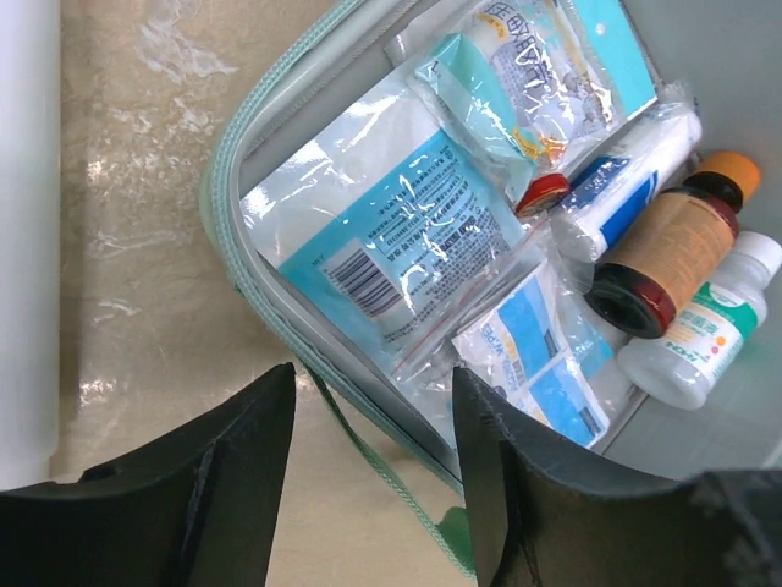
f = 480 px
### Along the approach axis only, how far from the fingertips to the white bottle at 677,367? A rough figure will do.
about 2 inches

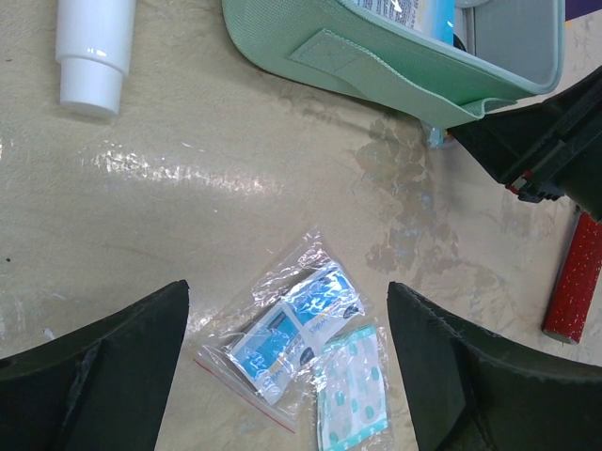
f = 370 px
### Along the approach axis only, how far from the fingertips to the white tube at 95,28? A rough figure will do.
about 4 inches

